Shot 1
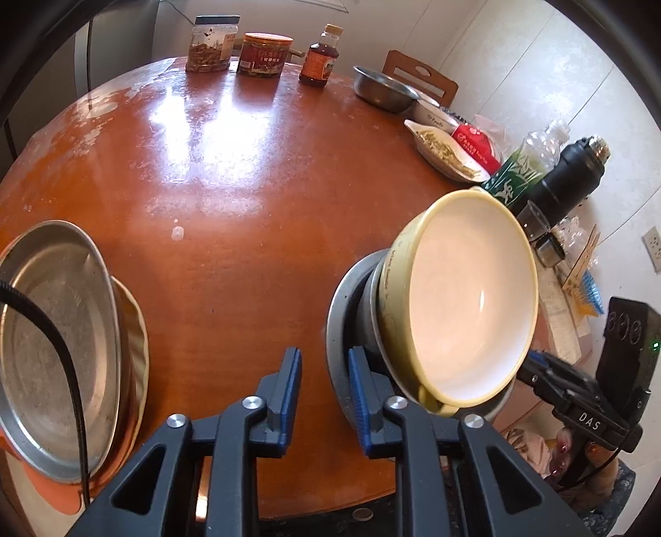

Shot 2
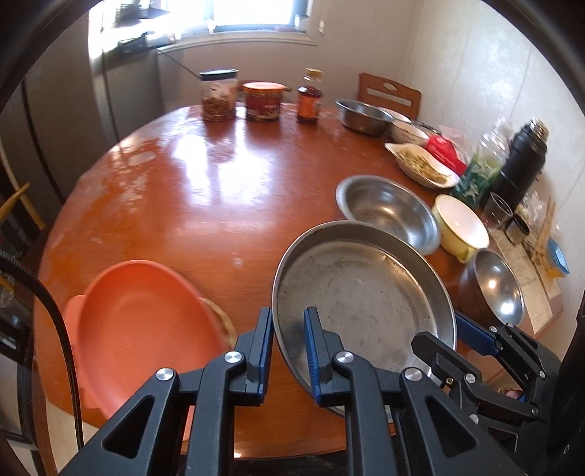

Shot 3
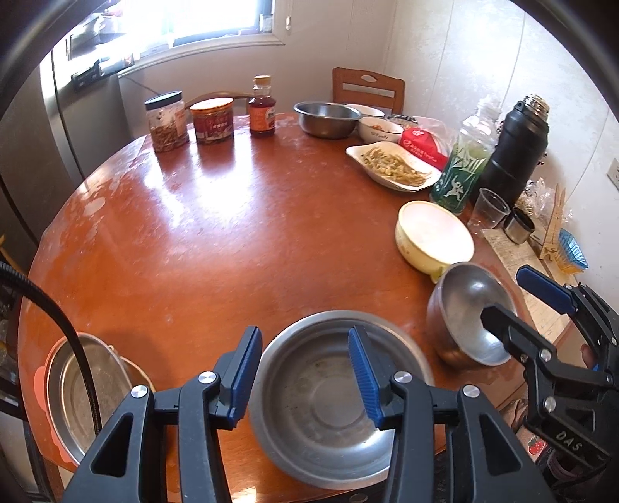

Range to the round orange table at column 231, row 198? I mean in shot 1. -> 19.5 cm
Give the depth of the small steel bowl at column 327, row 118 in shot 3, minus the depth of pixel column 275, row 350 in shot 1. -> 28.7 cm
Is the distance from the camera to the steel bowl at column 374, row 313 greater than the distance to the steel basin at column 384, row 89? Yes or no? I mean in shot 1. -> No
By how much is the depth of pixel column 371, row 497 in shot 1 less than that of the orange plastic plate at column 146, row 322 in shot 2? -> 3.6 cm
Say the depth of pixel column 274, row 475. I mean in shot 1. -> 11.5 cm
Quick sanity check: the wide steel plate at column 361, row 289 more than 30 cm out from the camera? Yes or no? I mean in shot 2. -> No
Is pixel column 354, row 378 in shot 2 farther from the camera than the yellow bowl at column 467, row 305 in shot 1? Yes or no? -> No
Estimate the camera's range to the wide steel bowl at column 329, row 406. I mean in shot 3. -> 18.3 cm
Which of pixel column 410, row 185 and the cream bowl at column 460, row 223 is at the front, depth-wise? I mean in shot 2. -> The cream bowl at column 460, row 223
